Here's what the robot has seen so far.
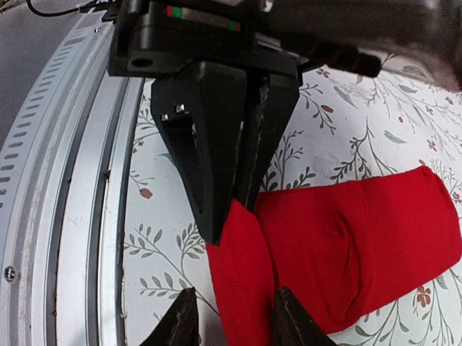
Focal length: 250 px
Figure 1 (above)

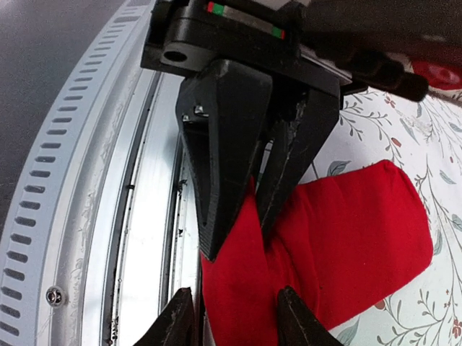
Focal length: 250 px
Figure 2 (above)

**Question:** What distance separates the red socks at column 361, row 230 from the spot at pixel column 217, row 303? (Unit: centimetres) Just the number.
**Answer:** 9.4

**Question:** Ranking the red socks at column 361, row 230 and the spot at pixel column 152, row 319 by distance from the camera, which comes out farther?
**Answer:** red socks at column 361, row 230

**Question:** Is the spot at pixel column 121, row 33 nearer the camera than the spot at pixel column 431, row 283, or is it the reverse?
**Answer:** spot at pixel column 431, row 283

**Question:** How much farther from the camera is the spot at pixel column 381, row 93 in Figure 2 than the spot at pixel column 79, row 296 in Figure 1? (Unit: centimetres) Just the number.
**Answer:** 10.2

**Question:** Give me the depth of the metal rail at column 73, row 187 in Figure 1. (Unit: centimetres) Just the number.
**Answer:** 14.0

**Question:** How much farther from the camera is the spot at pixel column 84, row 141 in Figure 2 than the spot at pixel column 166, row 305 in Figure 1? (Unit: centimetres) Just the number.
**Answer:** 3.1

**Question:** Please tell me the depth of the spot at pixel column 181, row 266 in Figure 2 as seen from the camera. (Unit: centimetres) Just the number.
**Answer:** 11.7

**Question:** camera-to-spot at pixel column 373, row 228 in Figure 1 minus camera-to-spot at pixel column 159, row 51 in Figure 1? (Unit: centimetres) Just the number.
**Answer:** 6.5

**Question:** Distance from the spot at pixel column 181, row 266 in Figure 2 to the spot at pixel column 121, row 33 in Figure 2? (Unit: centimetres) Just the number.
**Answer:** 22.6

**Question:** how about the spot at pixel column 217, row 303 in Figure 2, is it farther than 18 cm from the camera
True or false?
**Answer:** false

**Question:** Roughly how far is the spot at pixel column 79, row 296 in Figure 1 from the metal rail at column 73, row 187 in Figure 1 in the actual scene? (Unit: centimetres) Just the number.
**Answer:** 7.1

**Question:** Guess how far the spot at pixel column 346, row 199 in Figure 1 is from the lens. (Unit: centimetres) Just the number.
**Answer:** 14.0

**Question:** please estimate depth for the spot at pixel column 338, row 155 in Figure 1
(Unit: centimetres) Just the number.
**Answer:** 16.9

